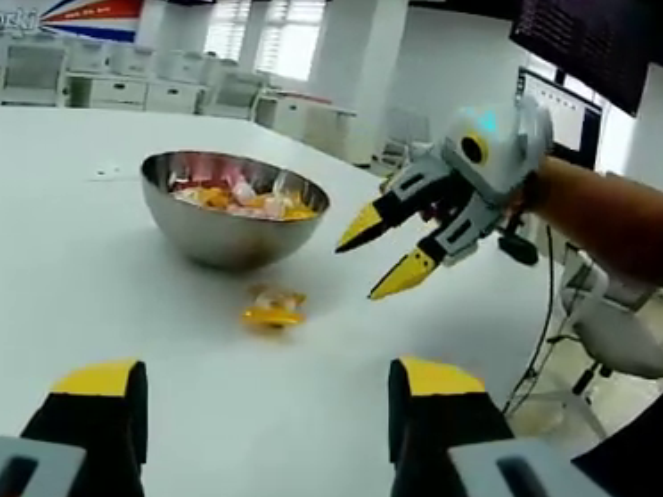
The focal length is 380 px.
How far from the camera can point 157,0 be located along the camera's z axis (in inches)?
194.00

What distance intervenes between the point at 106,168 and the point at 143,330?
399 mm

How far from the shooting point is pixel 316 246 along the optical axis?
504 millimetres

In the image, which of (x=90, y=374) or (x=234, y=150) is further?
(x=234, y=150)

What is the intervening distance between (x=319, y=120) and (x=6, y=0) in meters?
6.475

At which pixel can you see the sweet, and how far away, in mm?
(273, 309), 316 mm

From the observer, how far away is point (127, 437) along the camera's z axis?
0.068m

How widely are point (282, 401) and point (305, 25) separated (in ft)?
19.493

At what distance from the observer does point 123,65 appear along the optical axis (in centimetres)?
196.1

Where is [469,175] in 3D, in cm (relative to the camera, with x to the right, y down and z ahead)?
(11.9, -5.8, 30.2)

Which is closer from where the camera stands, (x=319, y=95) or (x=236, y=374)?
(x=236, y=374)

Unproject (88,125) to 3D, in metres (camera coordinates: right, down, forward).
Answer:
(-0.576, -0.279, 0.724)

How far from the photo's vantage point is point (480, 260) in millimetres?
620

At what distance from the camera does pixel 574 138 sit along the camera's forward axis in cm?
91.3

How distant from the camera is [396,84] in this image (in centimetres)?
506.4

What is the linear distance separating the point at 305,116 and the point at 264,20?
10.215 feet

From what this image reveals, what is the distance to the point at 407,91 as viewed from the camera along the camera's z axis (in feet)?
16.401
